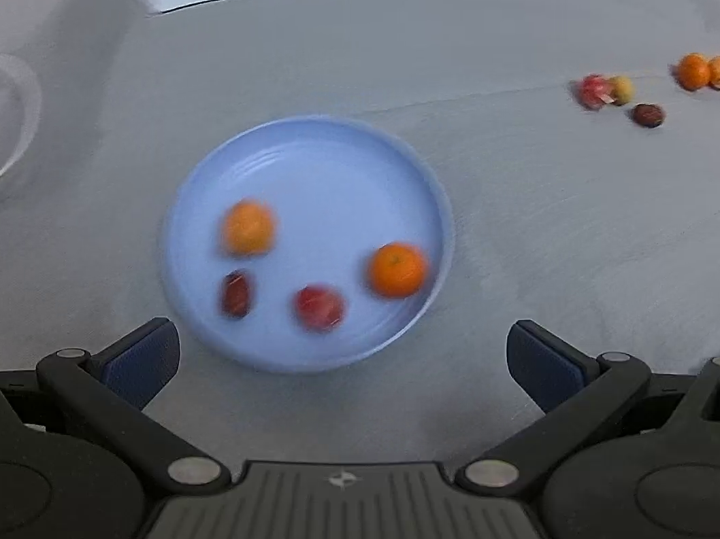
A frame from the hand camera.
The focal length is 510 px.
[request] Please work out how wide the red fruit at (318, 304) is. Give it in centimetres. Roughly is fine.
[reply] around 3 cm
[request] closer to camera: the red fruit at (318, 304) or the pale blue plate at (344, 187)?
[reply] the red fruit
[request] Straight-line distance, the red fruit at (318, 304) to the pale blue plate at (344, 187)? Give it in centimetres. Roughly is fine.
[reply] around 10 cm
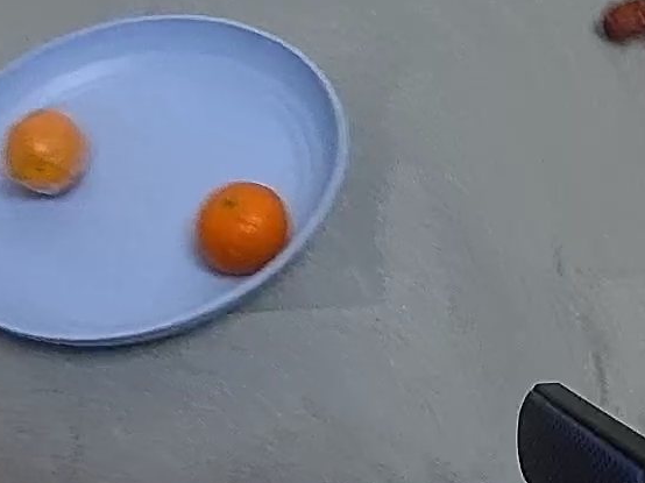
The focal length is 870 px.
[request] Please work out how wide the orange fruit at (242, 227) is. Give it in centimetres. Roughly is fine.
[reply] around 4 cm
